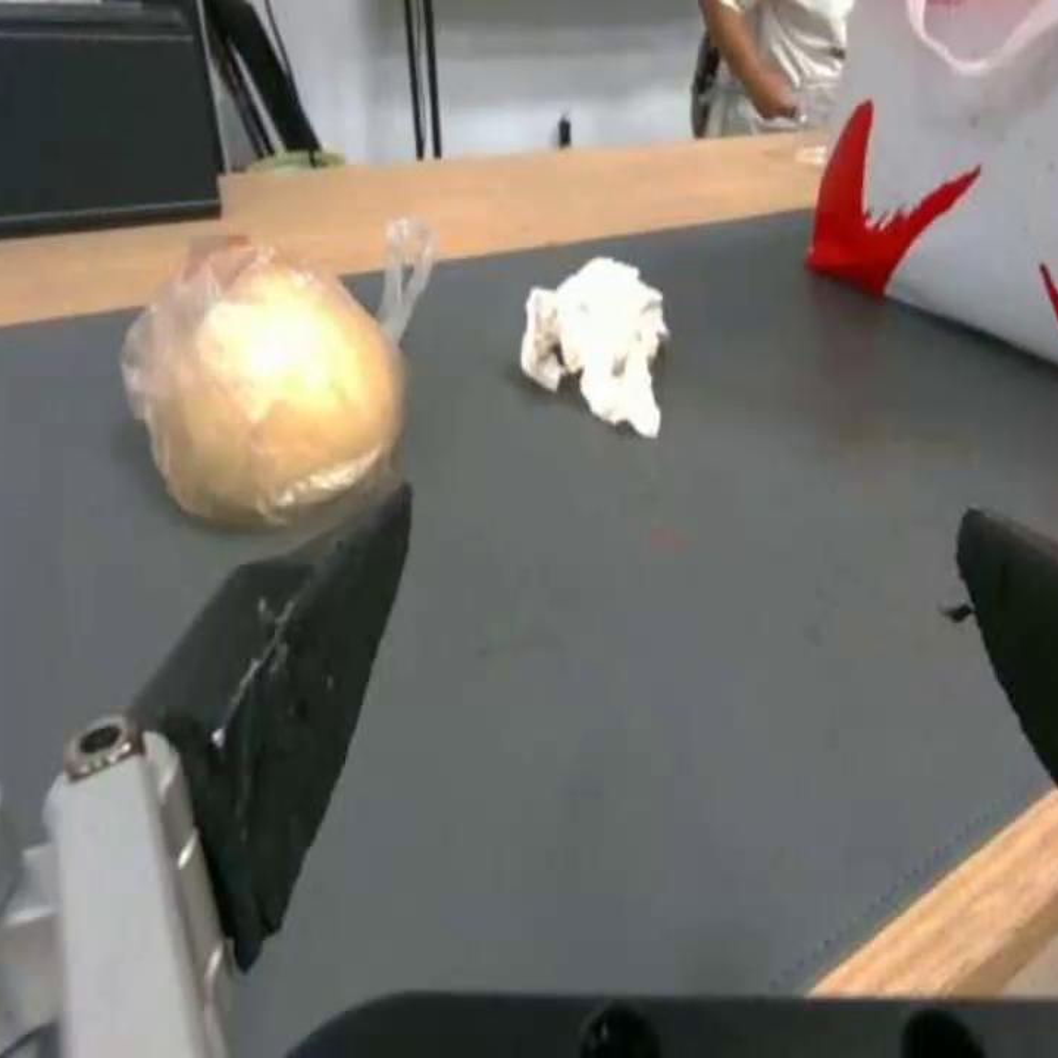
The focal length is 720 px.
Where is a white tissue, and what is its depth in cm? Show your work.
Pixel: (595, 328)
Edge pixels: (523, 339), (658, 350)
Size in pixels = √((658 - 523)² + (350 - 339)²) = 135 px
Actual size ≈ 6.2 cm
Distance from the camera = focal length × actual size / size in pixels = 720 × 6.2 / 135 = 33.1 cm
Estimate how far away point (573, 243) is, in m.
0.498
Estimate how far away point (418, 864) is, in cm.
16.4
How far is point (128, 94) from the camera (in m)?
0.456
